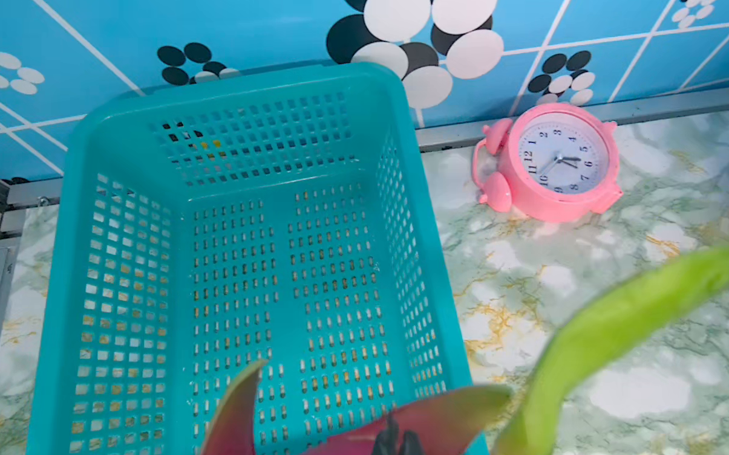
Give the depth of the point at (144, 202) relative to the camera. It's roughly 38.3 cm from the lens.
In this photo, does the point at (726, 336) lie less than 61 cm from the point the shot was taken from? Yep
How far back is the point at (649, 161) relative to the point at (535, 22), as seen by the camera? Something like 5.3 cm.
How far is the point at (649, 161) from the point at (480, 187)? 18.1 cm
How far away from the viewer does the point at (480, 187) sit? I'd estimate 39.6 cm.
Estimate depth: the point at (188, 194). It's 41.6 cm away.
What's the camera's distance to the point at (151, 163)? It's 37.9 cm away.
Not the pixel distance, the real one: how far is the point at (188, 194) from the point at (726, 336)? Close to 51.3 cm.
